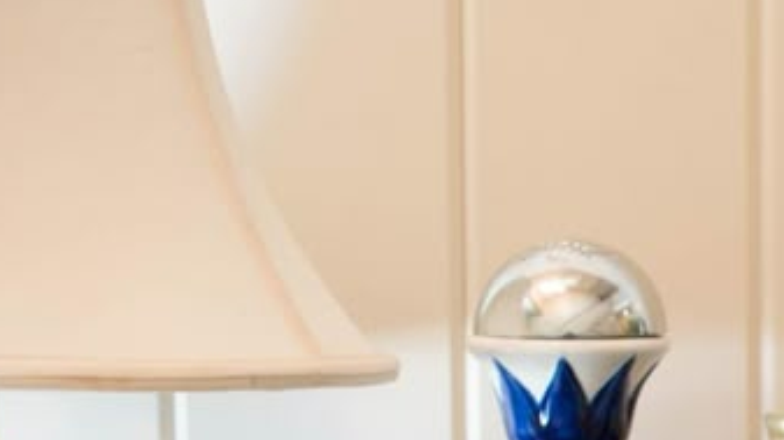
| the bottle cap at (568, 296) camera range | 1.38 m |
